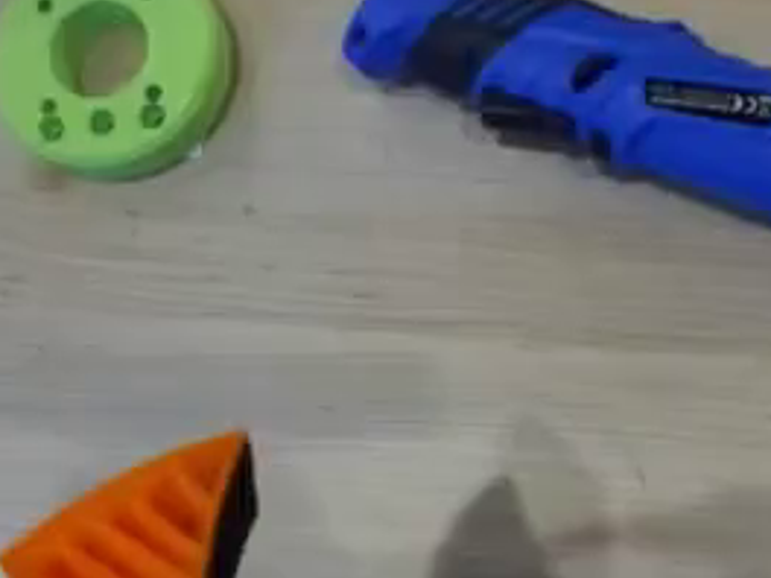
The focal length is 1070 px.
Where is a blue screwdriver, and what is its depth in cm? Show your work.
Pixel: (652, 121)
Opposite edges: (634, 180), (683, 28)
Apparent span = sqrt((683 - 634)^2 + (180 - 28)^2) = 160 px
True span: about 5.4 cm
Depth = focal length * true span / apparent span = 1070 * 5.4 / 160 = 36.1 cm
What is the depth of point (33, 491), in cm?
39.8
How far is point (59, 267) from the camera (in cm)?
40.7
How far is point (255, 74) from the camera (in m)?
0.409
